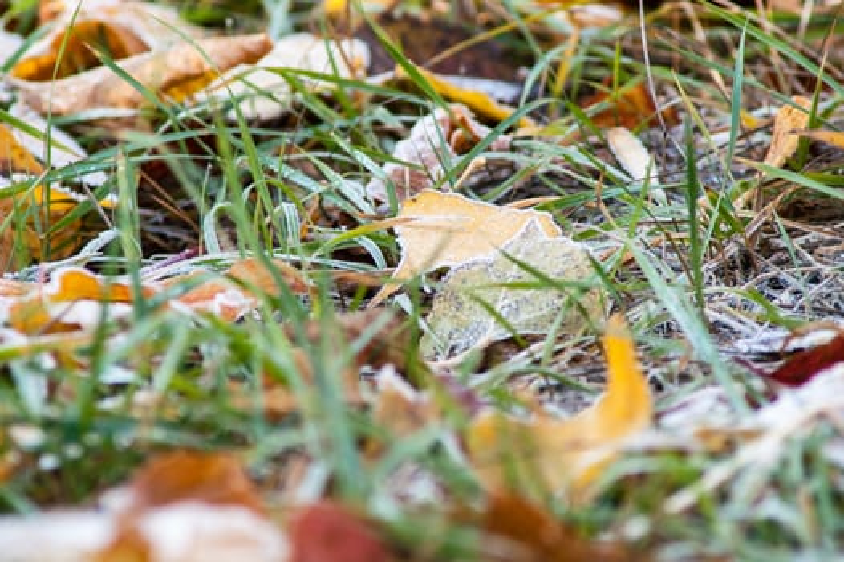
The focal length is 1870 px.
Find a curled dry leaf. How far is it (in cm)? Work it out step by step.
Location: (150, 76)
Edges: (31, 105), (271, 44)
Size in pixels = √((271 - 31)² + (105 - 44)²) = 248 px
Physical size ≈ 9.0 cm
Depth = focal length · physical size / size in pixels = 1870 · 9.0 / 248 = 67.9 cm
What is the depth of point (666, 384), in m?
0.453
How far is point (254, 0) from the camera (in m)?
0.881
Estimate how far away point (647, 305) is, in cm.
50.1
